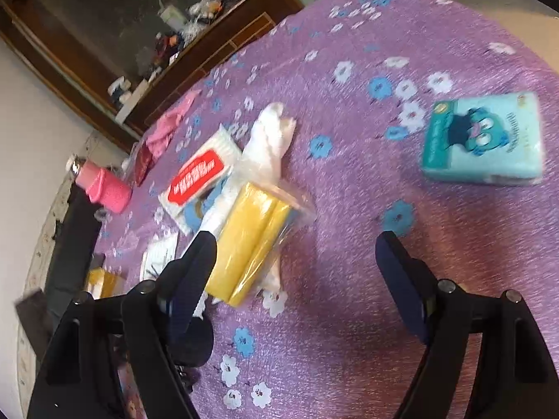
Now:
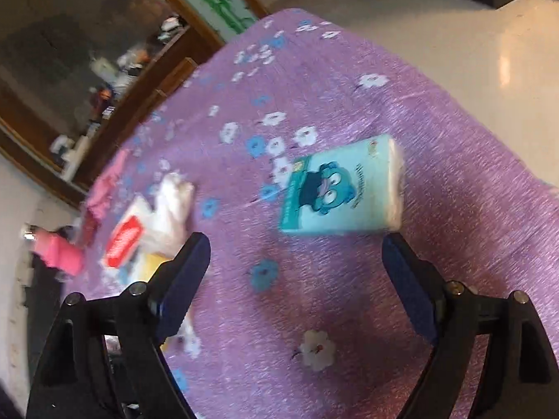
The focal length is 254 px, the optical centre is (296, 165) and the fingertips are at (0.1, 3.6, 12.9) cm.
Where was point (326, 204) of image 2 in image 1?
[480, 146]
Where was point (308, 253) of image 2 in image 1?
[444, 200]
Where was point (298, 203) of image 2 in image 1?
[447, 142]
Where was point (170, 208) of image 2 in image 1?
[269, 140]
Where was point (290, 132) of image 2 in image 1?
[421, 76]
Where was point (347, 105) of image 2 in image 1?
[480, 62]
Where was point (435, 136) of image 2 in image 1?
out of view
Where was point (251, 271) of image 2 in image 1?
[382, 216]
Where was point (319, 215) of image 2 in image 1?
[472, 156]
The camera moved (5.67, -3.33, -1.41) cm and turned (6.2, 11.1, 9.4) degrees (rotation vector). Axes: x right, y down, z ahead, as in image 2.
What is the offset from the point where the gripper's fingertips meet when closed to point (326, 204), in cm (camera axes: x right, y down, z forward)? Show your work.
Match in image 1: (480, 146)
Lens distortion: too large to triangulate
Depth ≈ 14.2 cm
Right of the camera = (x − centre x) × depth / focal length = (326 − 296) × 14.2 / 254 = 1.7 cm
Down from the camera = (y − centre y) × depth / focal length = (204 − 165) × 14.2 / 254 = 2.2 cm
From the fingertips = (right, down, depth) − fingertips = (1.7, 2.2, 14.2) − (0.1, 3.6, 12.9) = (1.6, -1.4, 1.3) cm
Is that point where the fingertips would close? no
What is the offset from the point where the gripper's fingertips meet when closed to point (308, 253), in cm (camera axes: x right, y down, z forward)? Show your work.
Match in image 1: (444, 200)
Lens distortion: too large to triangulate
Depth ≈ 15.3 cm
Right of the camera ≈ 0.7 cm
Down from the camera ≈ 5.5 cm
From the fingertips = (right, down, depth) − fingertips = (0.7, 5.5, 15.3) − (0.1, 3.6, 12.9) = (0.6, 1.9, 2.4) cm
Is that point where the fingertips would close? no
